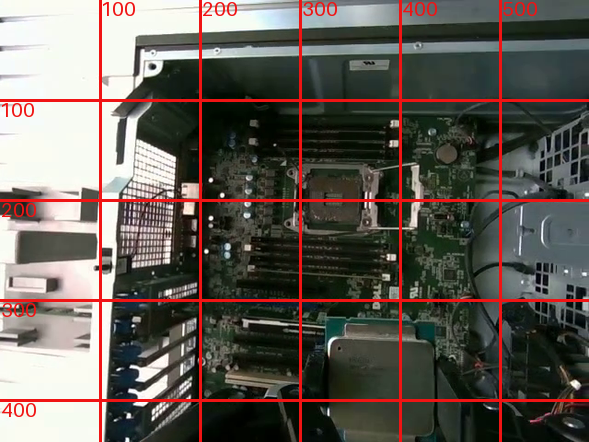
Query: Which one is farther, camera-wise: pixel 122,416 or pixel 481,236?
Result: pixel 481,236
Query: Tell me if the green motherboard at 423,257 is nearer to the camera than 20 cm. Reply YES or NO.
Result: NO
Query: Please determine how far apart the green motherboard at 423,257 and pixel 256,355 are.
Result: roughly 20.7 cm
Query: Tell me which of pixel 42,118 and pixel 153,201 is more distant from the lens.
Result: pixel 42,118
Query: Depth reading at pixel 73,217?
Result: roughly 41.7 cm
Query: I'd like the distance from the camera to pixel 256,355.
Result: roughly 39.6 cm
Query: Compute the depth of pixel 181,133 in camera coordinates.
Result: roughly 36.4 cm
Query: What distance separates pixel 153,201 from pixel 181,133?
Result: roughly 7.5 cm
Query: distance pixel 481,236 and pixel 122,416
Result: roughly 37.4 cm
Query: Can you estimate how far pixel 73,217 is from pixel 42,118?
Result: roughly 16.4 cm
